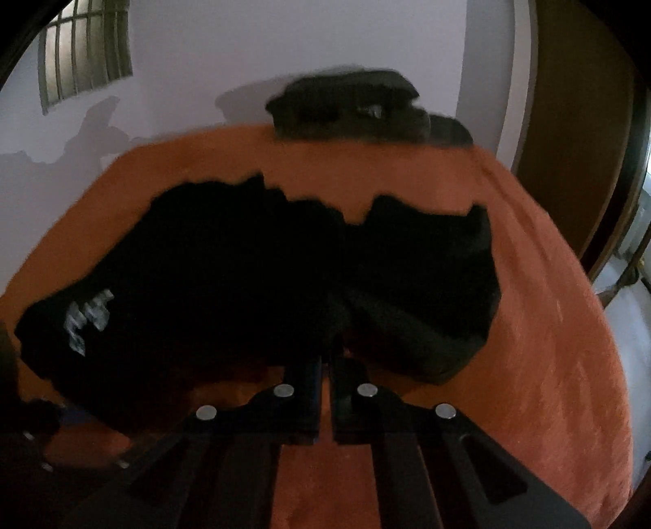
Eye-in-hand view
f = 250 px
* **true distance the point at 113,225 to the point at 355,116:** 58.2 cm.
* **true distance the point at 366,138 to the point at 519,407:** 58.5 cm.
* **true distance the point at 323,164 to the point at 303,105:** 20.2 cm.
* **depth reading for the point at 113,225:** 37.2 cm.
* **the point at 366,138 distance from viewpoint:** 53.0 cm.
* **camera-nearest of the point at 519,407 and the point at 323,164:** The point at 519,407.
